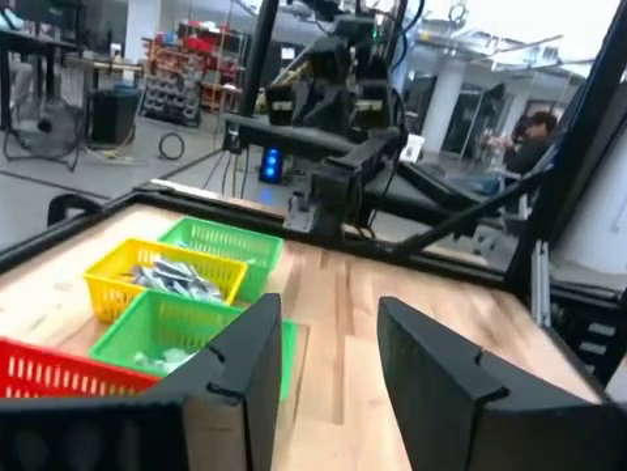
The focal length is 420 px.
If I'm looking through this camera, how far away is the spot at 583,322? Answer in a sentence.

The range from the camera to the spot at 583,322 is 0.94 m.

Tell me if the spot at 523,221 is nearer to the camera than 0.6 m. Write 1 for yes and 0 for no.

0

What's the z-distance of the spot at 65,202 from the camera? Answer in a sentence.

Seen from the camera, the spot at 65,202 lies at a depth of 0.71 m.

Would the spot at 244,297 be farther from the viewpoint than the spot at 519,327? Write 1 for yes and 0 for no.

0

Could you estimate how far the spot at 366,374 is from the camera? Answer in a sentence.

Seen from the camera, the spot at 366,374 lies at a depth of 0.51 m.

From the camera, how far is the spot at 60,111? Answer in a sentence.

The spot at 60,111 appears at a camera distance of 3.41 m.

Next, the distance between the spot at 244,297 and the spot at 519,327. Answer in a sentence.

The spot at 519,327 lies at a distance from the spot at 244,297 of about 0.48 m.

